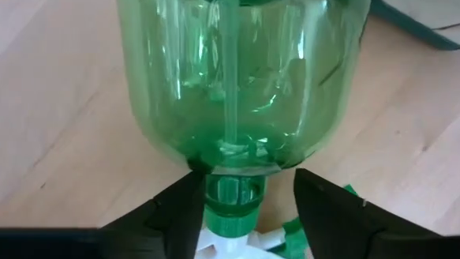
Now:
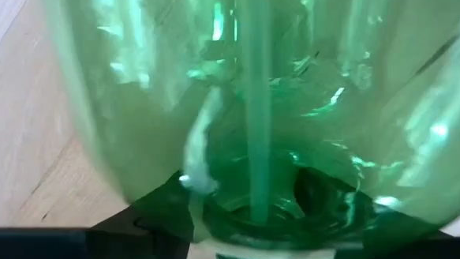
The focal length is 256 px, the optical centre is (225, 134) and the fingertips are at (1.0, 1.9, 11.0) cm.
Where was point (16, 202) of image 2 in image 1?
[17, 175]
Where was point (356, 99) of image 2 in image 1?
[282, 101]
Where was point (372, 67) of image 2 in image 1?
[291, 83]
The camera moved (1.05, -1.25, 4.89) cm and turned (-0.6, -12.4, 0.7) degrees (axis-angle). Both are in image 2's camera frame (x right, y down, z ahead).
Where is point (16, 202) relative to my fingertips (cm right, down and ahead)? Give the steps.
Same point in image 1: (17, 175)
Lens distortion: small
Corrected for the turn = (17, 175) rotated by (0.6, 12.4, -0.7) degrees = (97, 169)
Disparity in x = 97 - 16 = 81 px
Pixels from centre = 97 - 225 = -128 px
Depth = (focal length · move right - pixels from centre · move ahead) / disparity = (256 · 1.05 - (-128) · 4.89) / 81 = (268.8 - (-625.92)) / 81 = 894.72 / 81 = 11.0 cm
Right of the camera = (x - centre x) · depth / focal length = (16 - 225) · 11.0 / 256 = -9.0 cm
Down from the camera = (y - centre y) · depth / focal length = (202 - 134) · 11.0 / 256 = 2.9 cm
From the fingertips = (right, down, depth) - fingertips = (-9.0, 2.9, 11.0) - (1.0, 1.9, 11.0) = (-10.0, 1.0, 0.0) cm
Between the fingers? no
